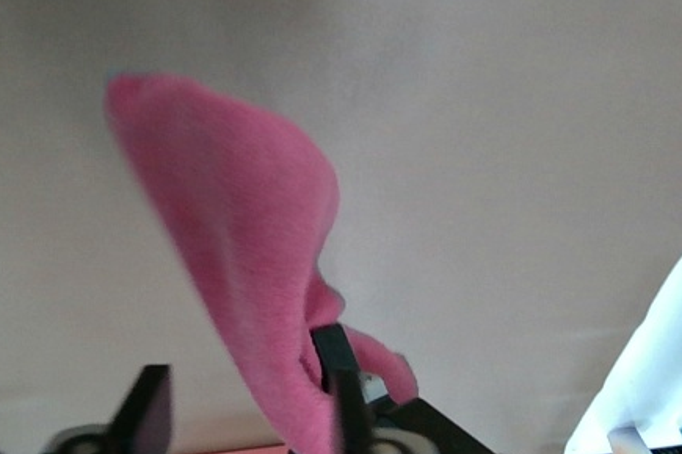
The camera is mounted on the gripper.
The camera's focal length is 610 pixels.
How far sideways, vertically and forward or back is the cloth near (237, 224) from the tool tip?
0.3 inches left, then 1.9 inches up, then 1.7 inches forward

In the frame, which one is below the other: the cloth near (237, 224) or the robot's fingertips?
the robot's fingertips

